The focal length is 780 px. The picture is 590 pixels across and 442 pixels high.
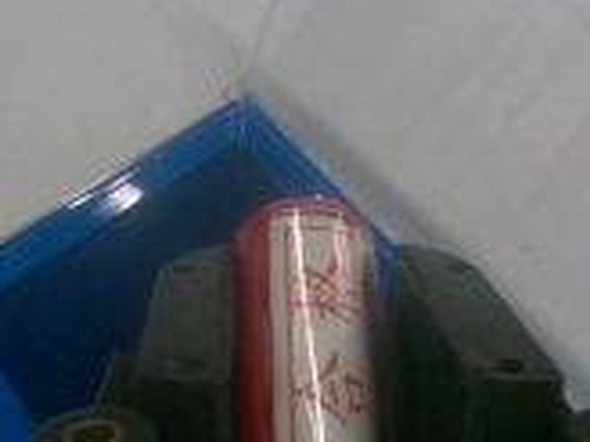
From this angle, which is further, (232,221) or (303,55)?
(303,55)

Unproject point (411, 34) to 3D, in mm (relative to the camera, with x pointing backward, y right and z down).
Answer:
(-208, 30, -48)

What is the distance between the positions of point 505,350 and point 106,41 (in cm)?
15.5

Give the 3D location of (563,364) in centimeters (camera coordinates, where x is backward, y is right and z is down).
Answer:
(-16.3, 5.5, 3.0)

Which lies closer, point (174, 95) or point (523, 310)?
point (523, 310)

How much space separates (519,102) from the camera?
197mm

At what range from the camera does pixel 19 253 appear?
0.492 ft

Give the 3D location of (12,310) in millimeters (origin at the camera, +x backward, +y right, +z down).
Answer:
(-145, -54, 17)

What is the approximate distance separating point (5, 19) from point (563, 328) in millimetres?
158

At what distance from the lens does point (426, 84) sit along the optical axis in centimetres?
19.9

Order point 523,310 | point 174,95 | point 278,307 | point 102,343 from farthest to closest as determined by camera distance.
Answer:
point 174,95, point 523,310, point 102,343, point 278,307

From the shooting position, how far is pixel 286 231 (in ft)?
0.337

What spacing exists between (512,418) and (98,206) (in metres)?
0.104

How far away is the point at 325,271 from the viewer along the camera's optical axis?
0.320 feet

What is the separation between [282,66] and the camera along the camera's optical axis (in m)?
0.201

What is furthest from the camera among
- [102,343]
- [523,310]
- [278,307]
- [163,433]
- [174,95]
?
[174,95]

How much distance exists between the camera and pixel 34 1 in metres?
0.209

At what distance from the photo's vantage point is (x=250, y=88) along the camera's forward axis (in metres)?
0.197

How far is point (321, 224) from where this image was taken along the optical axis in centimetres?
10.4

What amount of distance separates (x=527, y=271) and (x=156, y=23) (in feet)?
0.368

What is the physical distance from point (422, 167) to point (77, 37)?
9.4 cm

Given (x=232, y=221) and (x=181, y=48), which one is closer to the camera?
(x=232, y=221)

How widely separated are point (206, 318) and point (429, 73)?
0.131 metres
